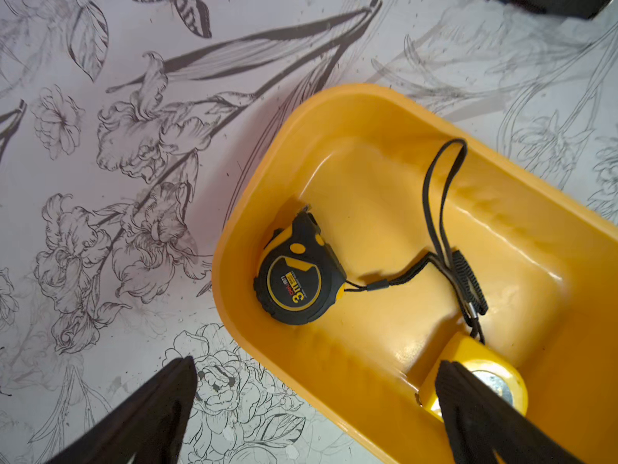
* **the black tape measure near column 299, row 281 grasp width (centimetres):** 6
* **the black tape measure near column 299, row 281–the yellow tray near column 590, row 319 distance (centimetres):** 20
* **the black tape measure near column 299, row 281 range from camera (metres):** 0.18
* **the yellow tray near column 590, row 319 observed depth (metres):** 0.17
